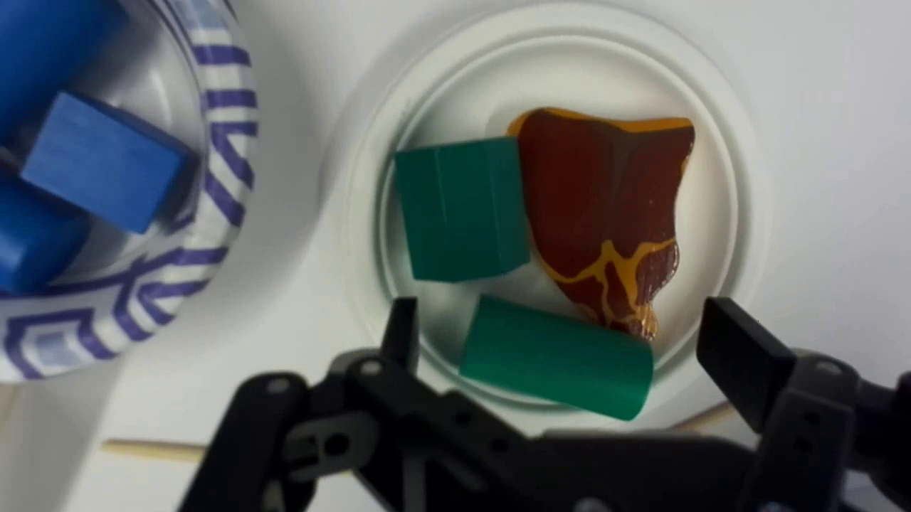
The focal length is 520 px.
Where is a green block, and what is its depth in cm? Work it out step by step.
Pixel: (457, 178)
Opposite edges: (454, 144), (472, 279)
Span in the image = sqrt((472 - 454)^2 + (279 - 144)^2) = 136 px
Real span: about 4.0 cm
Distance = focal length * real span / span in the image = 520 * 4.0 / 136 = 15.3 cm
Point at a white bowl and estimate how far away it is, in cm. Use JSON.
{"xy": [172, 73], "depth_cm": 16.6}
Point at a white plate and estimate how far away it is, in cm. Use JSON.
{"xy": [583, 57], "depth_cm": 17.7}
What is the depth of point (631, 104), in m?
0.185
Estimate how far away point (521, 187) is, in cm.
16.5
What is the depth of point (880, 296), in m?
0.217
